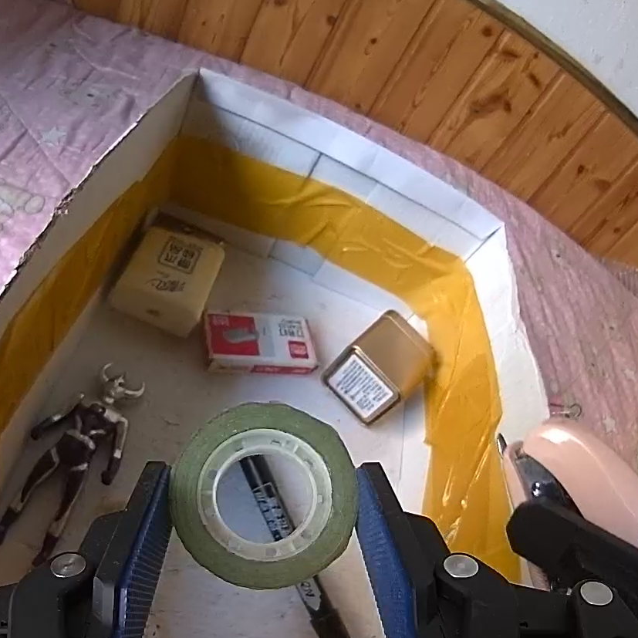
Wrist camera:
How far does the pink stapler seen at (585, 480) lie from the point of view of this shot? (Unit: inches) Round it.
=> The depth of the pink stapler seen at (585, 480) is 4 in.
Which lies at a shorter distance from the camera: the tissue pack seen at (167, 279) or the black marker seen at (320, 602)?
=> Of the black marker seen at (320, 602) and the tissue pack seen at (167, 279), the one nearer the lens is the black marker.
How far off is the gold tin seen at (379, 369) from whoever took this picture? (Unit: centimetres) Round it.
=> From the viewpoint of this photo, the gold tin seen at (379, 369) is 27 cm away.
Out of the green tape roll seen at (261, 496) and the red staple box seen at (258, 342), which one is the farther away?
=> Given the green tape roll seen at (261, 496) and the red staple box seen at (258, 342), the farther one from the lens is the red staple box.
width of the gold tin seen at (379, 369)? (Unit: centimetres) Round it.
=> The real-world width of the gold tin seen at (379, 369) is close to 5 cm.
